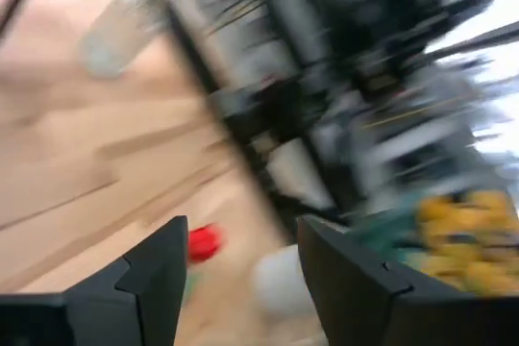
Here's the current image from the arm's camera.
For the fingertips to meet the red tulip located at x=205, y=243, what sideways, vertical and forward/back shift is required (cm)? No need to be exact.
left: 2 cm, down: 15 cm, forward: 23 cm
